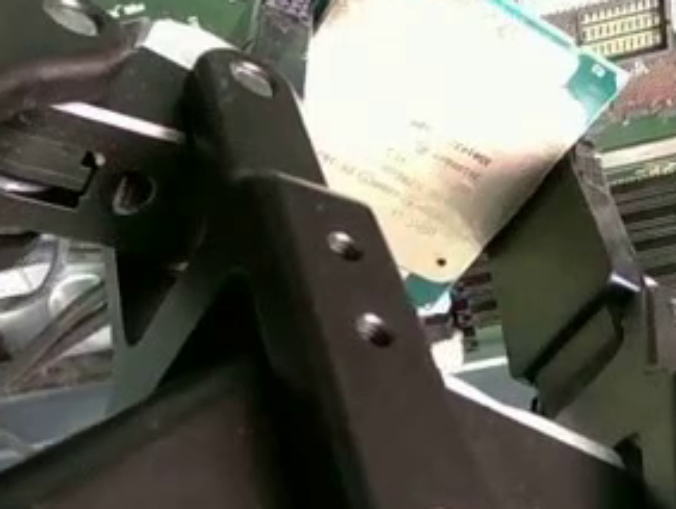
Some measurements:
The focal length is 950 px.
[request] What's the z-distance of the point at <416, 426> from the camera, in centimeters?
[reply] 7.7 centimeters
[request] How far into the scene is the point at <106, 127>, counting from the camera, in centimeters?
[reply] 10.8 centimeters
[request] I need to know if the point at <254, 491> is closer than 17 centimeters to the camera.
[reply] yep
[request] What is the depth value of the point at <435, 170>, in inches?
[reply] 6.1 inches
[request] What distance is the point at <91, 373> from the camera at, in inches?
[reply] 12.5 inches
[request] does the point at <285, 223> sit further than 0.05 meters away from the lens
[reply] yep
